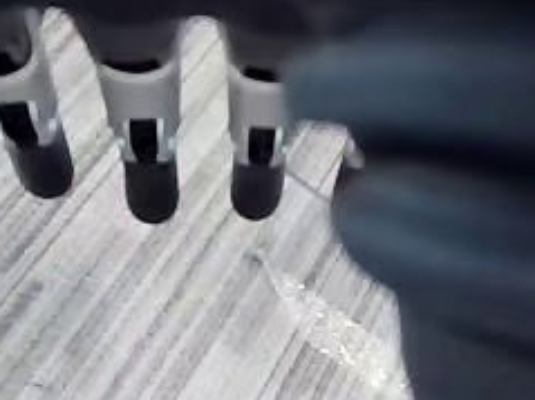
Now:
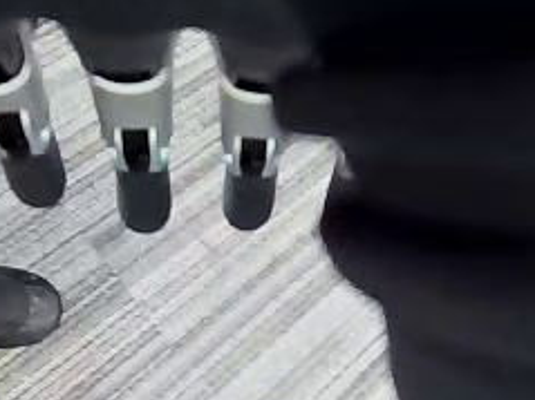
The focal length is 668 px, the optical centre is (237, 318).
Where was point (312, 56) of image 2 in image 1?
on the gripper
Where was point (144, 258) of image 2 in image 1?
out of view
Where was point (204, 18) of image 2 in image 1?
on the gripper
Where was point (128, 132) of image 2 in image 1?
on the gripper
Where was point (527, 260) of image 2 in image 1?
on the gripper
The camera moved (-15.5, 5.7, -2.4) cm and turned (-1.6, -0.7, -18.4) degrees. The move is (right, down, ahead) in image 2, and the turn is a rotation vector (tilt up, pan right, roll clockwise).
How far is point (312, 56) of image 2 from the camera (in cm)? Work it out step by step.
Same point in image 1: it moves with the camera, so can't triangulate
Depth by eye ~ 6.0 cm
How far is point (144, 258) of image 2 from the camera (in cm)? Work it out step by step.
Same point in image 1: out of view, so can't triangulate
Depth by eye ~ 59.8 cm
